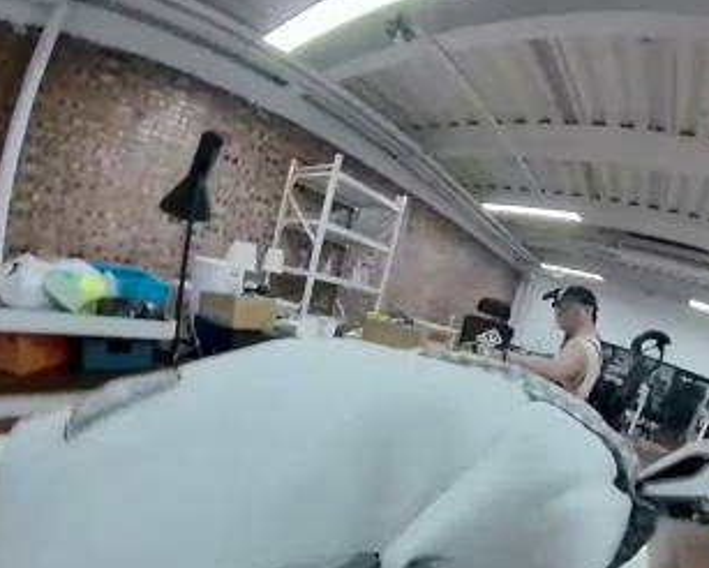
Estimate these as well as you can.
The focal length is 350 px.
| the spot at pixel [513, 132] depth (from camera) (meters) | 3.4 |
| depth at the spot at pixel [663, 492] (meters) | 0.2 |
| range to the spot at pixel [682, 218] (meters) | 3.4 |
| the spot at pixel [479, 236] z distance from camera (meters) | 5.7 |
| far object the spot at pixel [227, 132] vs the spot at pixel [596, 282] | spot at pixel [596, 282] |
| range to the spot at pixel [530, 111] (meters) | 3.1 |
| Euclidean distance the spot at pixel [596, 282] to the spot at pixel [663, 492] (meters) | 6.4 |
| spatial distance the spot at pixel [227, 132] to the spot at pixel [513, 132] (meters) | 2.6 |
